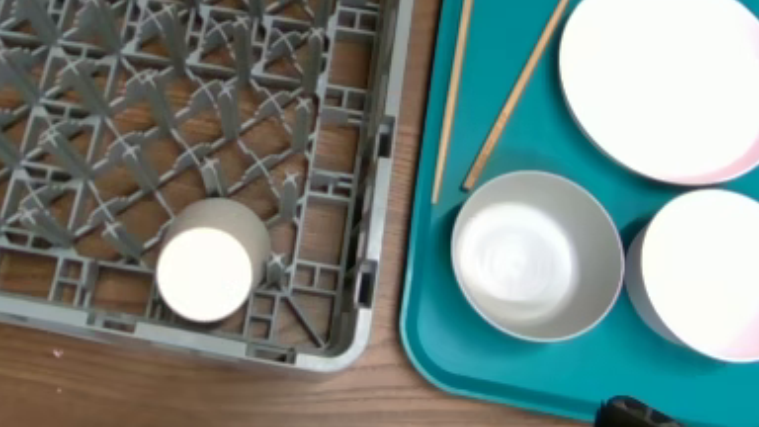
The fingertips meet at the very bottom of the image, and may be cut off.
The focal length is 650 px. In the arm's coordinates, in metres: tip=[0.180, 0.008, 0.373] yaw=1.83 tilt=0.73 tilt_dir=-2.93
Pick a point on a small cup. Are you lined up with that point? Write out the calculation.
Small cup: pixel (210, 271)
Spot straight below the gripper: (260, 386)
Offset right in the picture: about -0.031 m
Offset up in the picture: about 0.065 m
Picture right, in the arm's axes = (cos(yaw), sin(yaw)) = (cos(1.83), sin(1.83)) = (-0.256, 0.967)
Picture up, in the arm's axes = (-sin(yaw), cos(yaw)) = (-0.967, -0.256)
Move = offset right * picture right + offset up * picture up = -0.031 * (-0.256, 0.967) + 0.065 * (-0.967, -0.256) = (-0.055, -0.047) m
Goal = tip + move = (0.180, 0.008) + (-0.055, -0.047) = (0.125, -0.039) m
Length of the move = sqrt((-0.055)^2 + (-0.047)^2) = 0.072 m
Lined up (within 0.02 m)? 0.072 >= 0.02, so no
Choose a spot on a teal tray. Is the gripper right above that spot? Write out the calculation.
Teal tray: pixel (582, 398)
Spot straight below the gripper: (260, 386)
Offset right in the picture: about 0.233 m
Offset up in the picture: about -0.008 m
Picture right, in the arm's axes = (cos(yaw), sin(yaw)) = (cos(1.83), sin(1.83)) = (-0.256, 0.967)
Picture up, in the arm's axes = (-sin(yaw), cos(yaw)) = (-0.967, -0.256)
Move = offset right * picture right + offset up * picture up = 0.233 * (-0.256, 0.967) + (-0.008) * (-0.967, -0.256) = (-0.052, 0.227) m
Goal = tip + move = (0.180, 0.008) + (-0.052, 0.227) = (0.128, 0.235) m
Length of the move = sqrt((-0.052)^2 + 0.227^2) = 0.233 m
Lined up (within 0.02 m)? 0.233 >= 0.02, so no
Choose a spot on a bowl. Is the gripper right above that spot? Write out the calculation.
Bowl: pixel (536, 252)
Spot straight below the gripper: (260, 386)
Offset right in the picture: about 0.206 m
Offset up in the picture: about 0.098 m
Picture right, in the arm's axes = (cos(yaw), sin(yaw)) = (cos(1.83), sin(1.83)) = (-0.256, 0.967)
Picture up, in the arm's axes = (-sin(yaw), cos(yaw)) = (-0.967, -0.256)
Move = offset right * picture right + offset up * picture up = 0.206 * (-0.256, 0.967) + 0.098 * (-0.967, -0.256) = (-0.148, 0.174) m
Goal = tip + move = (0.180, 0.008) + (-0.148, 0.174) = (0.032, 0.182) m
Length of the move = sqrt((-0.148)^2 + 0.174^2) = 0.228 m
Lined up (within 0.02 m)? 0.228 >= 0.02, so no
